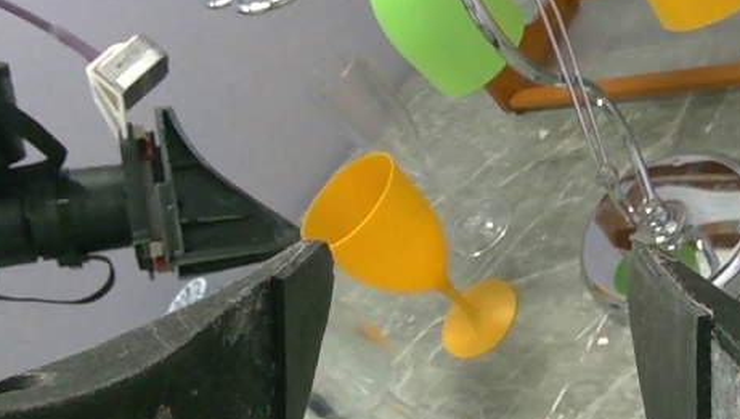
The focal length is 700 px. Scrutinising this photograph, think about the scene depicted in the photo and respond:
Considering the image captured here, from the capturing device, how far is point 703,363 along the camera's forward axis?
3.38 inches

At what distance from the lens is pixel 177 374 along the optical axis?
0.087 meters

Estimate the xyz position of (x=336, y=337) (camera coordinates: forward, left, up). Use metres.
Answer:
(0.435, 0.018, -0.077)

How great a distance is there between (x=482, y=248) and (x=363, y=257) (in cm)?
18.5

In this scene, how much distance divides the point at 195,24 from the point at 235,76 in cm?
7.3

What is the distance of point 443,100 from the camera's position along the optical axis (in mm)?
853

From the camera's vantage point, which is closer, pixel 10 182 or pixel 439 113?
pixel 10 182

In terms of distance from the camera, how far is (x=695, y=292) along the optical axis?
0.099 meters

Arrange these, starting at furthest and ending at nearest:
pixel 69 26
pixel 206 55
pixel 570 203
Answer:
pixel 206 55 > pixel 69 26 > pixel 570 203

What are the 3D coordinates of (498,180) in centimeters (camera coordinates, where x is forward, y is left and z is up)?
(67.8, -12.7, 2.8)

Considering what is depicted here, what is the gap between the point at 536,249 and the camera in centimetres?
58.3

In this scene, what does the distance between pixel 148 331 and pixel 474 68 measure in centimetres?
39.1

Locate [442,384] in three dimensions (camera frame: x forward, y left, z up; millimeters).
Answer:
(566, -60, -140)

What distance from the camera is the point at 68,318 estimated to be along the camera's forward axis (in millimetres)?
836

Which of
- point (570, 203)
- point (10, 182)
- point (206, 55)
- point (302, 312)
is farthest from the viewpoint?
point (206, 55)

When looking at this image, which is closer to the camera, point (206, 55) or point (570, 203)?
point (570, 203)

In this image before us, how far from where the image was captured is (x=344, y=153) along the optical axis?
3.137 feet

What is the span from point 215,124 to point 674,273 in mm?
803

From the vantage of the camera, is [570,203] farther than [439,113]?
No

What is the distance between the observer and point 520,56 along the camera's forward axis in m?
0.357

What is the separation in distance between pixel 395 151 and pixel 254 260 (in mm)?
148

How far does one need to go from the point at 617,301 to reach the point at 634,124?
19.4cm

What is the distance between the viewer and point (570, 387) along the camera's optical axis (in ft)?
1.559
